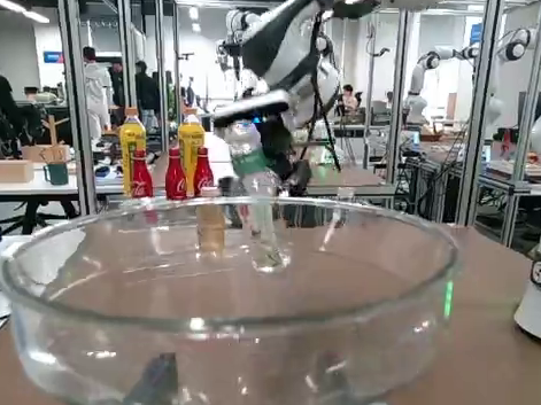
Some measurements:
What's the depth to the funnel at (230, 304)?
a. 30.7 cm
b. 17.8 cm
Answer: b. 17.8 cm
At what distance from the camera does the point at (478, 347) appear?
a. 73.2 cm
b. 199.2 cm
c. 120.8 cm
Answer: a. 73.2 cm
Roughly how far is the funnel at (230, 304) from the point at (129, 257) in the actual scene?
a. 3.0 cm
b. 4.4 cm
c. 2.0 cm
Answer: b. 4.4 cm
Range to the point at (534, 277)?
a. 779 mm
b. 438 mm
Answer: a. 779 mm
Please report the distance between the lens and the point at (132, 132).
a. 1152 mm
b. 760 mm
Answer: a. 1152 mm
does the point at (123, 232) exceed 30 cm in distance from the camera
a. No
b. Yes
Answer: a. No
